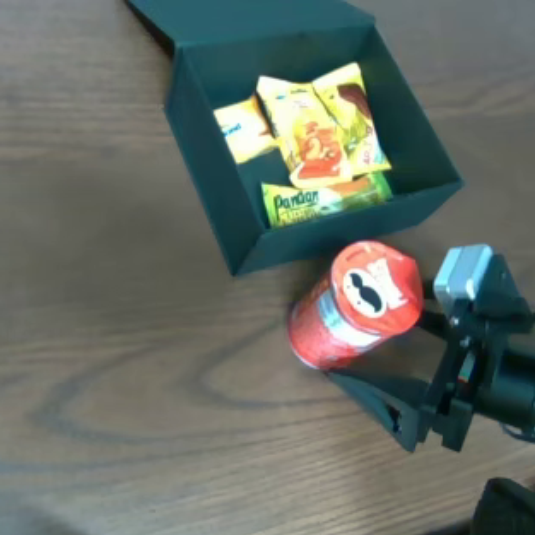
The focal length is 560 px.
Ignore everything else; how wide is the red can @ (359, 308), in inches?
Approximately 2.5 in.
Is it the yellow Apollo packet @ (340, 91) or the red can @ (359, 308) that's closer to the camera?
The red can is nearer.
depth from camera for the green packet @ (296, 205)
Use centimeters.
48.7 cm.
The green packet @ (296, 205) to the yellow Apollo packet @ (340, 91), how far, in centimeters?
It comes to 13.3 cm.
